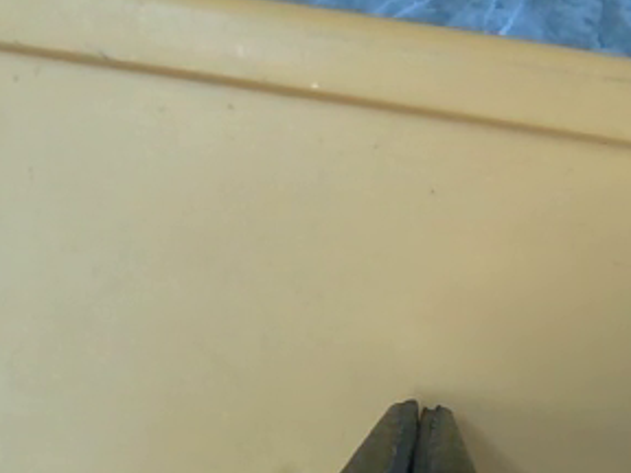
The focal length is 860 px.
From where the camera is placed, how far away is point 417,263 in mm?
151

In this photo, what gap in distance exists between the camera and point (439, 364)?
0.150 meters

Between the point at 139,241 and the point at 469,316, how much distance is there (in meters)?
0.059

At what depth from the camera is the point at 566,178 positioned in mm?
147

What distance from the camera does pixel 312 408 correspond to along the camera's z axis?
0.153m

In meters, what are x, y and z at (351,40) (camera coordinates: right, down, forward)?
(0.007, -0.033, 0.151)

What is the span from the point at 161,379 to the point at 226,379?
12 mm

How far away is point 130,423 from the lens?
0.157 metres

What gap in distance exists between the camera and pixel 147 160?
0.517 feet

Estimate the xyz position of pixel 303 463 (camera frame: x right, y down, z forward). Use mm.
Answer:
(-2, 41, 153)

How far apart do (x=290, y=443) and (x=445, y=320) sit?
3.5 cm

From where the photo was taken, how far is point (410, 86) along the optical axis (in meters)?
0.149

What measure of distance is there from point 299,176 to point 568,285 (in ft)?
0.167

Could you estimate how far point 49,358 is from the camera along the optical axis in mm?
159

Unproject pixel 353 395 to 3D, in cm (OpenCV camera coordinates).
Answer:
(0.7, 2.8, 15.2)

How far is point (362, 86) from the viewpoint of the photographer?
5.93 inches

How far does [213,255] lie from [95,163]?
1.01 inches

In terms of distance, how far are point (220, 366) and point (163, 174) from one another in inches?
1.38
